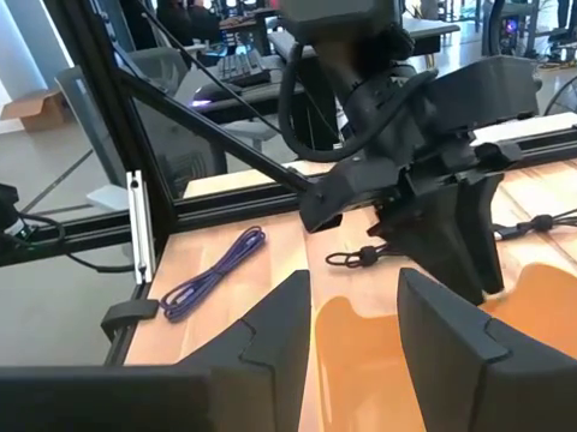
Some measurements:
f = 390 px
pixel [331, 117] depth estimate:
1036 mm
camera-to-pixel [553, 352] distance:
59 mm
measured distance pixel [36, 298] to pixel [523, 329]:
2199 mm
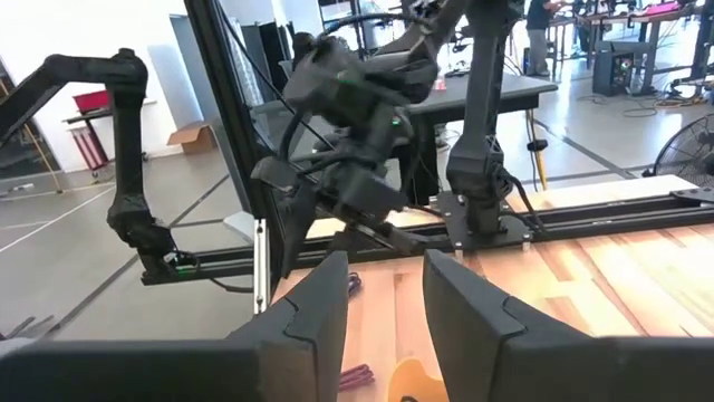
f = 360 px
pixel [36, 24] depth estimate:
4334 mm
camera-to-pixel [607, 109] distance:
3793 mm
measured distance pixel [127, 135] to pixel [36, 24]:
5483 mm
